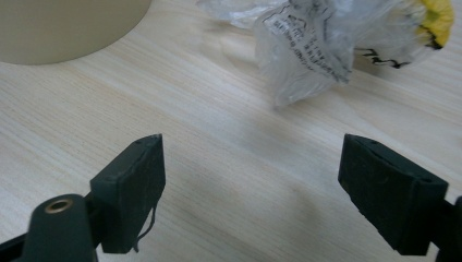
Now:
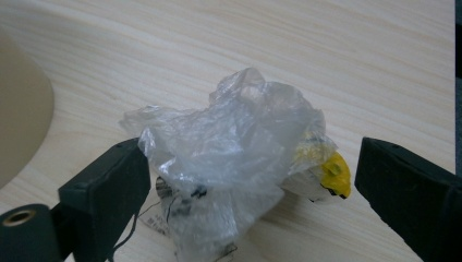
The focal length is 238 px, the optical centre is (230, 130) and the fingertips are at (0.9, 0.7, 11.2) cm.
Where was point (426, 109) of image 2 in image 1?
out of view
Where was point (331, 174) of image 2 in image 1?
[433, 15]
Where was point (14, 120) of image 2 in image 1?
out of view
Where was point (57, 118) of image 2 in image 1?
[156, 1]
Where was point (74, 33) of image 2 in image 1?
out of view
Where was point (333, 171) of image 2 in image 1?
[436, 11]
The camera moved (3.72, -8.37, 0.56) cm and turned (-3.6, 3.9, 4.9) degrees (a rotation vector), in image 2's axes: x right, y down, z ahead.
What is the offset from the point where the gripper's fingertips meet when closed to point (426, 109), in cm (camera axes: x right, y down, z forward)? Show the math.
Match in image 1: out of view, so can't triangulate
Depth ≈ 18.8 cm
Right of the camera ≈ 15.7 cm
Down from the camera ≈ -1.7 cm
Offset = (right, down, depth) − fingertips = (15.7, -1.7, 18.8) − (0.9, 0.7, 11.2) = (14.8, -2.4, 7.6) cm
Would closing now pinch that exact spot? no
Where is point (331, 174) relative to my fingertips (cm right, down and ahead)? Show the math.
Match in image 1: (433, 15)
Lens distortion: small
Corrected for the turn = (433, 15) rotated by (3.6, -3.9, -4.9) degrees = (402, -14)
Disparity in y = -14 − 174 = -188 px
Pixels from centre = -14 − 130 = -144 px
Depth = (focal length × move down − pixels from centre × move ahead) / disparity = (238 × (-8.37) − (-144) × 0.56) / (-188) = (-1992.06 − (-80.64)) / (-188) = -1911.42 / (-188) = 10.2 cm
Right of the camera = (x − centre x) × depth / focal length = (331 − 230) × 10.2 / 238 = 4.3 cm
Down from the camera = (y − centre y) × depth / focal length = (174 − 130) × 10.2 / 238 = 1.9 cm
Offset = (right, down, depth) − fingertips = (4.3, 1.9, 10.2) − (0.9, 0.7, 11.2) = (3.4, 1.2, -1.0) cm
Would closing now pinch that exact spot? maybe
